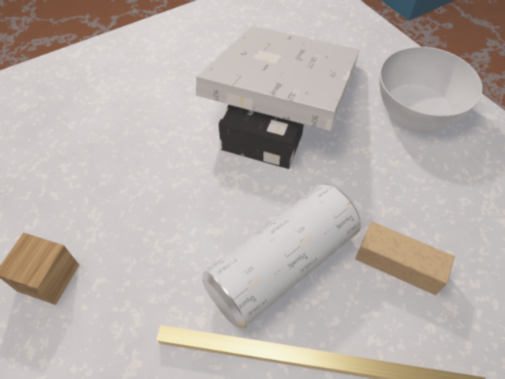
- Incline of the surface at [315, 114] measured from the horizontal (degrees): 72
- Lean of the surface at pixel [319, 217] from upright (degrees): 81
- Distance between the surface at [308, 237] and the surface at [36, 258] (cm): 21.4
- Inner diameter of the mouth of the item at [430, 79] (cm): 10.0
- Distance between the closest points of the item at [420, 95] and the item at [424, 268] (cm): 12.5
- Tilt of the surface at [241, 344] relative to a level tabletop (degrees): 0
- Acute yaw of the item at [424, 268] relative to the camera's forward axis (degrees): 63
